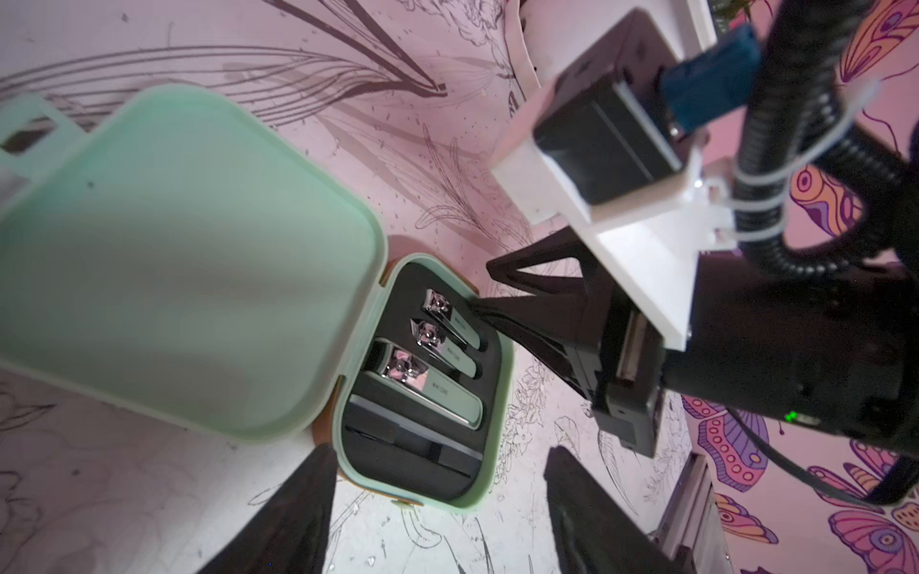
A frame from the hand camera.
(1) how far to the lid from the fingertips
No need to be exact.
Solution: about 11 centimeters
